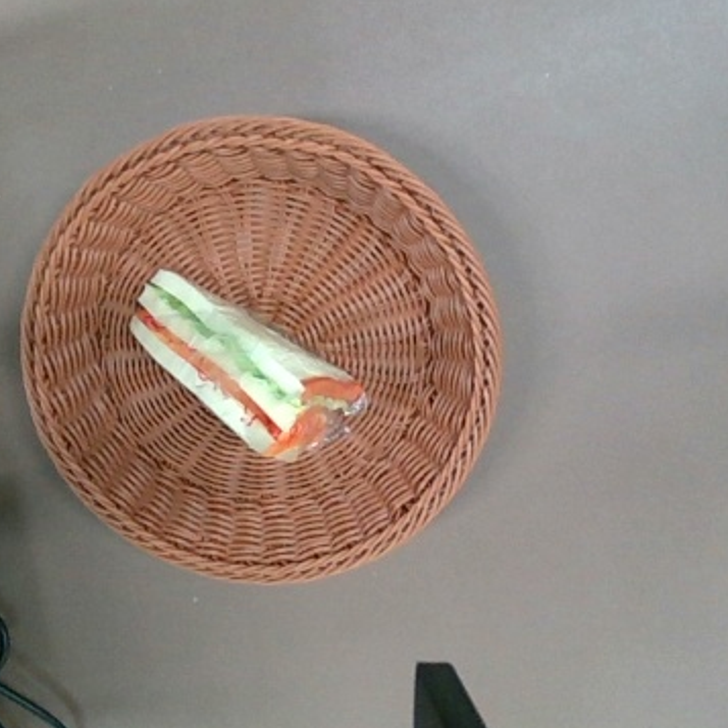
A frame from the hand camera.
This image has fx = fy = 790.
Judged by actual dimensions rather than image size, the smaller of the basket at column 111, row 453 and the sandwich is the sandwich.
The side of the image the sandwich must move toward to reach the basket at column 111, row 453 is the left.
